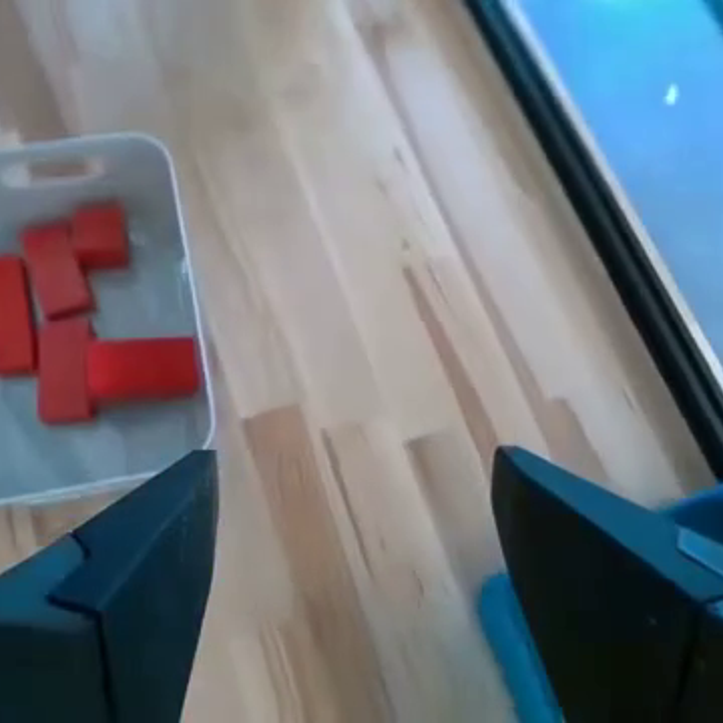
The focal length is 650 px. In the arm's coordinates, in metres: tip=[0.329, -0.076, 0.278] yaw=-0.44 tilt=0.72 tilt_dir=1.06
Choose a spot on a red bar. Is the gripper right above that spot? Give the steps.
Red bar: at (1, 272)
Spot straight below the gripper: (289, 569)
Offset right in the picture ≈ -0.182 m
Offset up in the picture ≈ 0.171 m
Picture right, in the arm's axes = (cos(yaw), sin(yaw)) = (cos(-0.44), sin(-0.44)) = (0.905, -0.426)
Picture up, in the arm's axes = (-sin(yaw), cos(yaw)) = (0.426, 0.905)
Move = offset right · picture right + offset up · picture up = -0.182 · (0.905, -0.426) + 0.171 · (0.426, 0.905) = (-0.092, 0.232) m
Target = tip + move = (0.329, -0.076) + (-0.092, 0.232) = (0.237, 0.156) m
Distance to move = √((-0.092)² + 0.232²) = 0.250 m
Lined up (within 0.02 m)? 0.250 ≥ 0.02, so no
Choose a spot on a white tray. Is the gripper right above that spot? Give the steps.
White tray: at (5, 460)
Spot straight below the gripper: (289, 569)
Offset right in the picture ≈ -0.169 m
Offset up in the picture ≈ 0.058 m
Picture right, in the arm's axes = (cos(yaw), sin(yaw)) = (cos(-0.44), sin(-0.44)) = (0.905, -0.426)
Picture up, in the arm's axes = (-sin(yaw), cos(yaw)) = (0.426, 0.905)
Move = offset right · picture right + offset up · picture up = -0.169 · (0.905, -0.426) + 0.058 · (0.426, 0.905) = (-0.128, 0.124) m
Target = tip + move = (0.329, -0.076) + (-0.128, 0.124) = (0.201, 0.048) m
Distance to move = √((-0.128)² + 0.124²) = 0.178 m
Lined up (within 0.02 m)? 0.178 ≥ 0.02, so no
